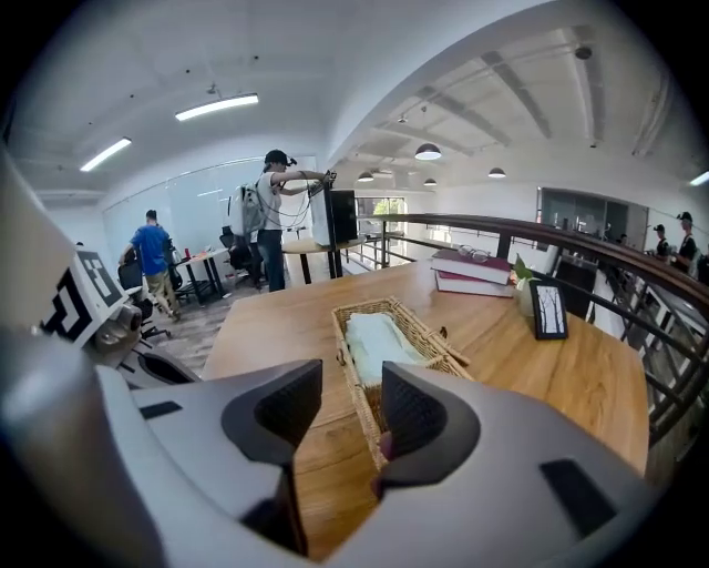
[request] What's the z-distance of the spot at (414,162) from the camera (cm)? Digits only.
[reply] 489.6
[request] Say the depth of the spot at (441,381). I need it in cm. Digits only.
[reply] 6.6
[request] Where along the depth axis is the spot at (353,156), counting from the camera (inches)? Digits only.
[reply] 178.0
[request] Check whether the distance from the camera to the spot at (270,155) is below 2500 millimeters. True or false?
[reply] True
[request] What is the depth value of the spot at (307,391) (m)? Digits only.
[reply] 0.077
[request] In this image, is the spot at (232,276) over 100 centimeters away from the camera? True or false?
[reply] True
